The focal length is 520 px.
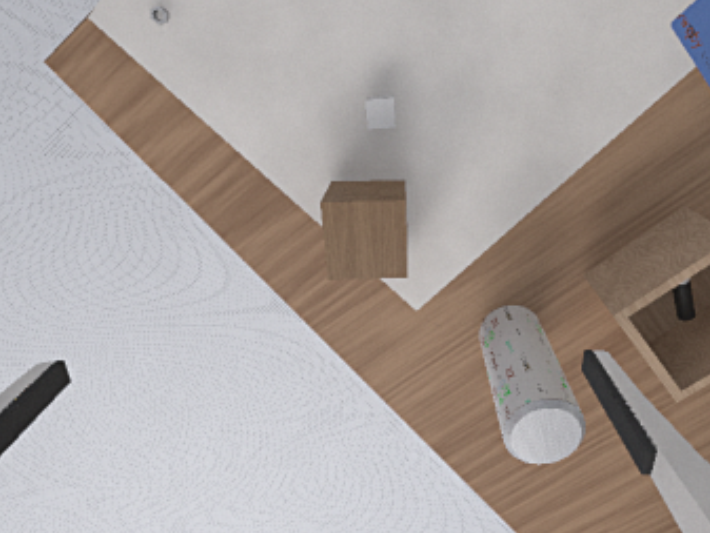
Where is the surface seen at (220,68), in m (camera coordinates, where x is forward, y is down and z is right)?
(0.376, -0.133, -0.088)

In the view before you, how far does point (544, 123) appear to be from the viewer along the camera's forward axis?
0.365m

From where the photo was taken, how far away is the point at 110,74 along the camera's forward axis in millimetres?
388

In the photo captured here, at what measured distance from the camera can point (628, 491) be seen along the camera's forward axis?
0.495m

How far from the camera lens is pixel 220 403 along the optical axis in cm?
154.1

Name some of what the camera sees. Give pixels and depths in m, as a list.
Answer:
- can (529, 388): 0.319 m
- battery (683, 300): 0.391 m
- block (380, 112): 0.357 m

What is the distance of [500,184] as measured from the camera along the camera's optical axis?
385 mm

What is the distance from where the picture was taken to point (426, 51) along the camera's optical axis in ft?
1.169

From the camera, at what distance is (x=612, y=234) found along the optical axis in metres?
0.393

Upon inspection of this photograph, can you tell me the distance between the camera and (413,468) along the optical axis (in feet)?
5.185

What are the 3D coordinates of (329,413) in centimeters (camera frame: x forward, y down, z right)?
(152.4, 42.8, -6.4)
